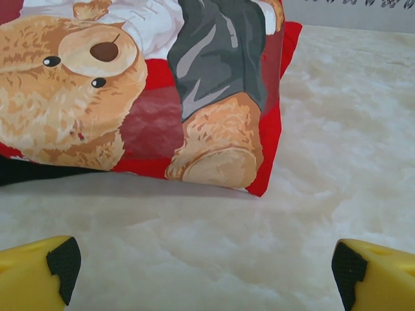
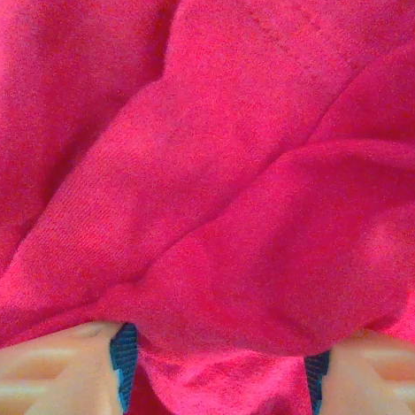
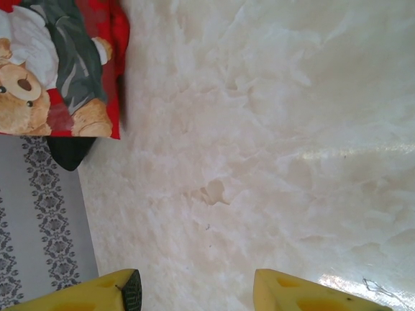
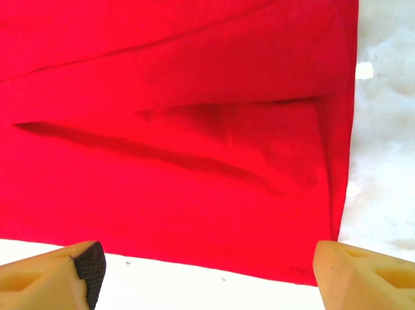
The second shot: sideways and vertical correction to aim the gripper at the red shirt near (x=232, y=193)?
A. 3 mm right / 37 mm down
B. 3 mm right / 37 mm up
B
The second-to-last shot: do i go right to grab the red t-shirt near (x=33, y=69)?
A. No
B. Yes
A
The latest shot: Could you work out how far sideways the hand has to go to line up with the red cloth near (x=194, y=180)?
8 mm left.
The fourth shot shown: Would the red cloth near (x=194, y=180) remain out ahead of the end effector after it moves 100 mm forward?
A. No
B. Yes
A
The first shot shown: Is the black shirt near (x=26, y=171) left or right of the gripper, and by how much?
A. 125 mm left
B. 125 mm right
A
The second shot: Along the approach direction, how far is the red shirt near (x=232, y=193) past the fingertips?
9 mm.
